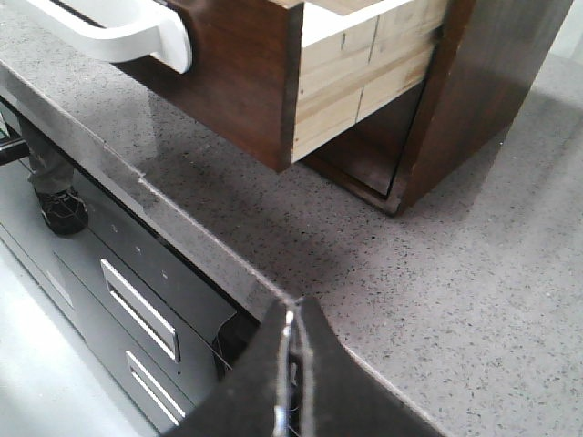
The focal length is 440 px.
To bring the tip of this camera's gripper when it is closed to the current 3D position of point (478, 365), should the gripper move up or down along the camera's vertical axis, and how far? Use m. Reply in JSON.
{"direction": "down", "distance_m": 0.063}

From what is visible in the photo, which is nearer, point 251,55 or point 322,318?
point 322,318

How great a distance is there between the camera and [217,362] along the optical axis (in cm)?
49.6

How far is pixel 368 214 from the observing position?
0.362 m

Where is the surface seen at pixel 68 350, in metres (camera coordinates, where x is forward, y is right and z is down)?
(1.171, -0.588, 0.367)

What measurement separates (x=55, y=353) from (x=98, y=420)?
0.759 feet

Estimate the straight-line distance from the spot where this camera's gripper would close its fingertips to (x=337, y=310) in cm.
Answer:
17.9

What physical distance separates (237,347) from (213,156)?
18.4cm

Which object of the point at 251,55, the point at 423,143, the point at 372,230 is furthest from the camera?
the point at 372,230

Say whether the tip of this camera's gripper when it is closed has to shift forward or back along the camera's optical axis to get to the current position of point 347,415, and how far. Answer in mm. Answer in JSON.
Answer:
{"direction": "back", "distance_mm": 52}

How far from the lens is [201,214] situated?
34.3 cm

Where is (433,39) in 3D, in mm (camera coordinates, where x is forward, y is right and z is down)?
(267, 82, -101)

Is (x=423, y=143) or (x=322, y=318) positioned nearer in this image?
(x=322, y=318)

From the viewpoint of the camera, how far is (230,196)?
362 mm

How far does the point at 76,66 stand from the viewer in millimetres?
492

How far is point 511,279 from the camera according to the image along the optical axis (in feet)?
1.066

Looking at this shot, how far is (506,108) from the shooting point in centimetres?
44.6

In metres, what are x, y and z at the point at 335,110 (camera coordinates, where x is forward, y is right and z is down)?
(0.225, 0.021, -0.050)

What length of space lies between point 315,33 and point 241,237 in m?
0.178

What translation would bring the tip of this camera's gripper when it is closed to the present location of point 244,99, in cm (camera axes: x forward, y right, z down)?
(8.5, -2.3, -8.1)

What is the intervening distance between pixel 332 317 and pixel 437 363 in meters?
0.068

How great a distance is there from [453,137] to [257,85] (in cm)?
21.7

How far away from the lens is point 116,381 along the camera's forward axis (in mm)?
1109

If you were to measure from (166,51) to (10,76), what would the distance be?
0.364 m

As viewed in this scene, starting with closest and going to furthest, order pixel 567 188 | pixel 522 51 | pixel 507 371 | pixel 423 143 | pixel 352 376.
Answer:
pixel 352 376 → pixel 507 371 → pixel 423 143 → pixel 522 51 → pixel 567 188

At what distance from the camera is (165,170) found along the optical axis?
37.7 centimetres

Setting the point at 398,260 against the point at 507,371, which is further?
the point at 398,260
